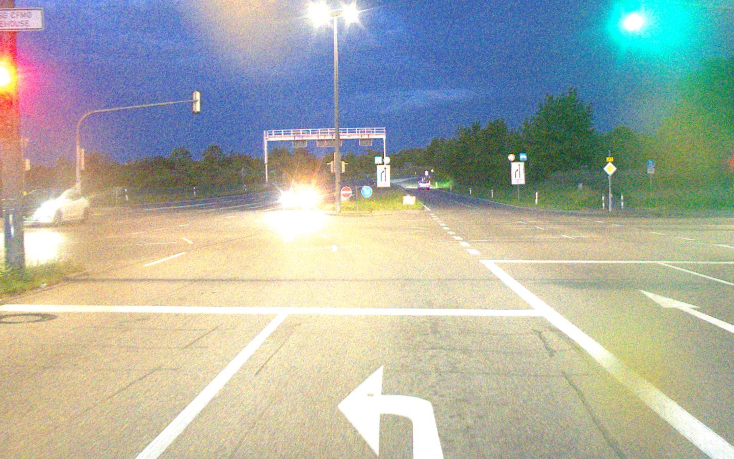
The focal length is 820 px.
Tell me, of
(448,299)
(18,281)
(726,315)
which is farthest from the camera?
(18,281)

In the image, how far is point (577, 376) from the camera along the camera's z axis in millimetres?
6839

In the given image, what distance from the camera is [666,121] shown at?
64.4 m

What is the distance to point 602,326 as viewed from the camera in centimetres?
939

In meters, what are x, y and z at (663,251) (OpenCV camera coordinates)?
(7.56, 0.54, 20.58)

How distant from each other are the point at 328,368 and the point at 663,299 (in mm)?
6297

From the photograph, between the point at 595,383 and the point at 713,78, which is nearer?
the point at 595,383

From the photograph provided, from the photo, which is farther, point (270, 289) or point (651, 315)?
point (270, 289)

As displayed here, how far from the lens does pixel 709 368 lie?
7154 millimetres

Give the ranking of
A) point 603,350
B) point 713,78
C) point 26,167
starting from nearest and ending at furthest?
point 603,350, point 26,167, point 713,78

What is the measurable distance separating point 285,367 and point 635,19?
16.4 metres

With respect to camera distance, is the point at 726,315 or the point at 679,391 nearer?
the point at 679,391

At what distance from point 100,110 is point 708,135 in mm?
43507

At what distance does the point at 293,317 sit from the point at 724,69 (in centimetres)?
5803

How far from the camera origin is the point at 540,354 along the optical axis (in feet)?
25.9

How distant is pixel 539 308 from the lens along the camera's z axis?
35.2ft

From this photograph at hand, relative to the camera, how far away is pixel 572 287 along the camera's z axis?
13044 millimetres

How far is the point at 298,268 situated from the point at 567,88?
205ft

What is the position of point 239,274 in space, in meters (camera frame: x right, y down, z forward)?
(-2.32, 0.77, 15.23)

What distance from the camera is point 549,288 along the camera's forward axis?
12.9m

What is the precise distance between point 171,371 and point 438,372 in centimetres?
227

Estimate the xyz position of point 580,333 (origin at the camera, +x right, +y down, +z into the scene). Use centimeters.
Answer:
(234, 109, 894)

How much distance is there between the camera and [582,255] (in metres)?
19.4
